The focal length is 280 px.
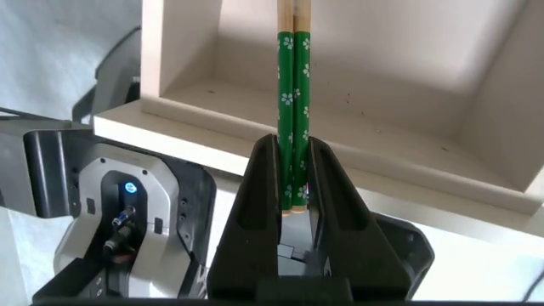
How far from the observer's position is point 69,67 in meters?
0.832

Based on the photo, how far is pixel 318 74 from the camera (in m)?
0.360

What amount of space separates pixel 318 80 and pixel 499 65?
0.634 ft

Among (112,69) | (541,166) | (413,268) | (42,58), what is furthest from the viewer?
(42,58)

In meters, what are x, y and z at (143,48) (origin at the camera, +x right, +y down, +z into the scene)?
(-0.115, -0.094, 0.250)

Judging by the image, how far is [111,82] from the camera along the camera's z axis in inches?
21.58

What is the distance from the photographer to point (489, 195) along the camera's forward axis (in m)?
0.232

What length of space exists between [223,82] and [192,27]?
0.272 feet

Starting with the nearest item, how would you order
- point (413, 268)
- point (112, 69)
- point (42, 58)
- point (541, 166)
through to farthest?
point (541, 166), point (413, 268), point (112, 69), point (42, 58)

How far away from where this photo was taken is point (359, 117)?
0.356m

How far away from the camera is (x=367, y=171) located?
24.3 centimetres

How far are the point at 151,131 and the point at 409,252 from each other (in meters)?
0.301

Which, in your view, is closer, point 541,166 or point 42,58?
point 541,166

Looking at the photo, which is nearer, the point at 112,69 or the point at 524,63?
the point at 524,63

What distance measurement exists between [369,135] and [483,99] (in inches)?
5.58

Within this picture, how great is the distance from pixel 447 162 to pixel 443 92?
12.7 centimetres

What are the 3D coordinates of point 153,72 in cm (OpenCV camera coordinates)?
(-10.8, -7.3, 25.6)

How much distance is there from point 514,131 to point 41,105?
1209mm

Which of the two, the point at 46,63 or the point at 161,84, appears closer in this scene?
the point at 161,84

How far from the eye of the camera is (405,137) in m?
0.318

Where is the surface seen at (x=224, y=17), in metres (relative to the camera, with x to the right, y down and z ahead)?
(-0.059, -0.173, 0.355)

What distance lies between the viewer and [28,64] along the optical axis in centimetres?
85.6

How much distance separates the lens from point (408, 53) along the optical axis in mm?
336
